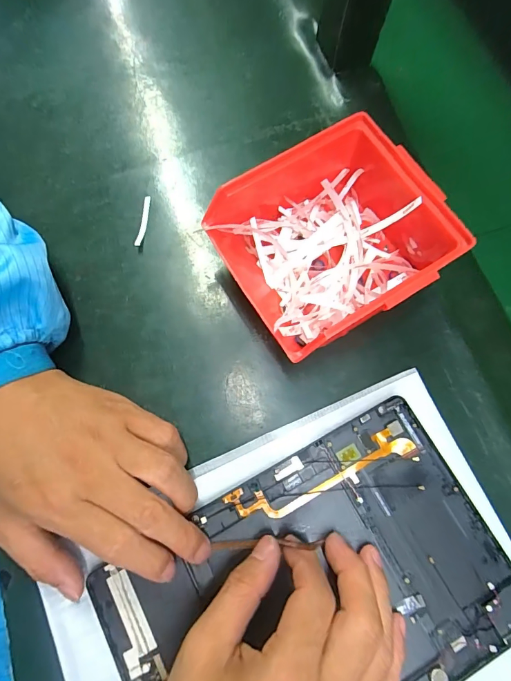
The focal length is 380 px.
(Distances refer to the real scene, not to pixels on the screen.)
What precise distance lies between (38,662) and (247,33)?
52.7 centimetres

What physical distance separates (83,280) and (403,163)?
0.810ft

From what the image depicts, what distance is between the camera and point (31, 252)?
0.803 feet

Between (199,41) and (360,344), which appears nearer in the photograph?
(360,344)

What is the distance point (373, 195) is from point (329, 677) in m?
0.305

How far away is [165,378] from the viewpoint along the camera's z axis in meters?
0.278

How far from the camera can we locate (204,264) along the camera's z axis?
0.988 feet

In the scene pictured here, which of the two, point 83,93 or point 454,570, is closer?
point 454,570

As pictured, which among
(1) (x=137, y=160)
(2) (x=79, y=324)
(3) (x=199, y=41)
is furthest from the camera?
(3) (x=199, y=41)

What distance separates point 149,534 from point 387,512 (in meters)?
0.149

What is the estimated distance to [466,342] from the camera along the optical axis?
0.287 metres

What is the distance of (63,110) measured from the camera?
1.129ft

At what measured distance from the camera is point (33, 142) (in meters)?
0.332

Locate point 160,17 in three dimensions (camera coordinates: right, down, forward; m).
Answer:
(-0.095, -0.322, 0.383)

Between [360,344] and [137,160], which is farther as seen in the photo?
[137,160]

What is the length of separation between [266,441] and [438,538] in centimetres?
12.5

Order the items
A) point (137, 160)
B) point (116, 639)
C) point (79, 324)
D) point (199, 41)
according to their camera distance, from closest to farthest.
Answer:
point (116, 639) < point (79, 324) < point (137, 160) < point (199, 41)

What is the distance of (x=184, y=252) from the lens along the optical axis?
30.4 centimetres

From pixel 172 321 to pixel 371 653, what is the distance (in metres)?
0.228

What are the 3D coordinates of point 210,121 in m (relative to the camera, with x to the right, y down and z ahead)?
(-0.040, -0.196, 0.343)

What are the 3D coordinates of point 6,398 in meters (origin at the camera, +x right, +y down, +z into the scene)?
(-0.142, 0.033, 0.219)

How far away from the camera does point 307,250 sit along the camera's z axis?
274 millimetres

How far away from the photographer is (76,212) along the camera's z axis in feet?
1.036
